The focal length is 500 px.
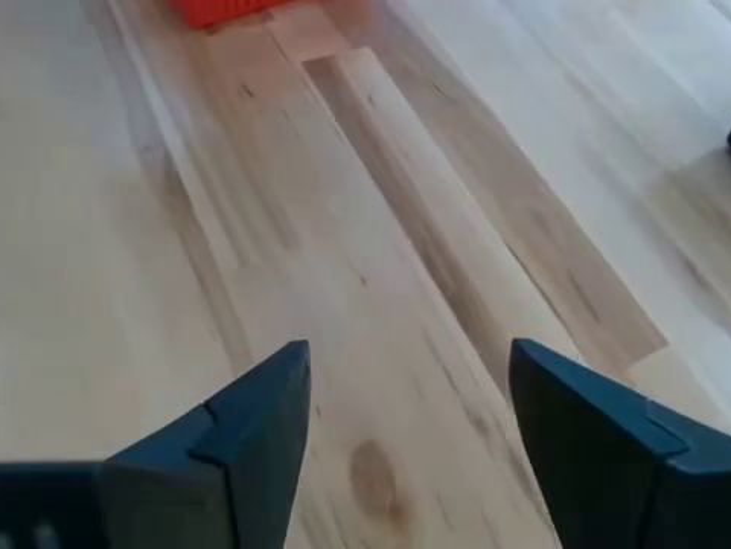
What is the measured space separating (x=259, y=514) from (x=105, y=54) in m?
0.293

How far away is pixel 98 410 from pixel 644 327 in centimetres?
24.4

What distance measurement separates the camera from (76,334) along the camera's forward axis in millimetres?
205

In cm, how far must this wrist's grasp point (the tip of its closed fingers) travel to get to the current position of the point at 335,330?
11.2

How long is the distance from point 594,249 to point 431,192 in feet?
0.290

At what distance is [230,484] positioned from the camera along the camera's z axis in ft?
0.205

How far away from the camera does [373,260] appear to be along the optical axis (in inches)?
9.30

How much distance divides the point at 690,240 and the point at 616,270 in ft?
0.171

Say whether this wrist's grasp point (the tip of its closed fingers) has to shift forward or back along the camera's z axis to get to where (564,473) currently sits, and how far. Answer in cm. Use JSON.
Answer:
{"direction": "back", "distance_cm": 2.8}

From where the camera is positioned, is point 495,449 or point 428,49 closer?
point 495,449

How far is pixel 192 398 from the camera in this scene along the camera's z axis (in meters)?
0.199

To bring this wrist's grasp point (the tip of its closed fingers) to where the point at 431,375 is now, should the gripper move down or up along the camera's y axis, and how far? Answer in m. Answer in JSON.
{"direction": "down", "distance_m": 0.025}

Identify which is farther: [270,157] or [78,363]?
[270,157]

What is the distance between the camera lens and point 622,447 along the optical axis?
65 mm

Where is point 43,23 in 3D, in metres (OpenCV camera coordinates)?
(-0.187, -0.146, 0.286)

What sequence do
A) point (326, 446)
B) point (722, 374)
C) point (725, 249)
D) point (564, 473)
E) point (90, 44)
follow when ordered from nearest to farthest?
point (564, 473) → point (326, 446) → point (722, 374) → point (725, 249) → point (90, 44)

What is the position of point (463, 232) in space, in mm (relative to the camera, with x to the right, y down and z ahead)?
(49, -21, 249)

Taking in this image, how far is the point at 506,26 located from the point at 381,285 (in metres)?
0.215

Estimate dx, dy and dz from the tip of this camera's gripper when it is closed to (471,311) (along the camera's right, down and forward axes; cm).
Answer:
(3.7, -0.1, 12.0)

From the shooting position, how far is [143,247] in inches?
8.93

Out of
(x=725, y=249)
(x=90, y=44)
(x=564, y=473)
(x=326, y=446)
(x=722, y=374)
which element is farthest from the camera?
(x=90, y=44)

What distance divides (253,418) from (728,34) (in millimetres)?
440

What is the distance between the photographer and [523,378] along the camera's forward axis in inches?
3.77

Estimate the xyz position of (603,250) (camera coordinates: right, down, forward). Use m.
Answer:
(0.123, -0.012, 0.252)

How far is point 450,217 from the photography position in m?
0.252

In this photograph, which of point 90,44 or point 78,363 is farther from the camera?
point 90,44

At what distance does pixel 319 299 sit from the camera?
0.224 metres
